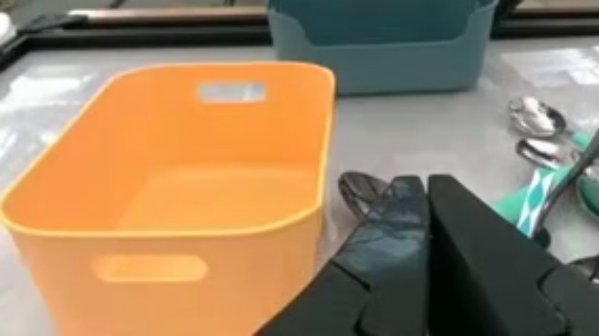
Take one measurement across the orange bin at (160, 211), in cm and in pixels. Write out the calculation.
Real span ≈ 14.1 cm
Edges: (3, 203), (322, 203)
Span in pixels = 322 − 3 = 319 px
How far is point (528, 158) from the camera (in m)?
0.46
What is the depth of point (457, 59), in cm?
59.8
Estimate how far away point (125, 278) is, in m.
0.29
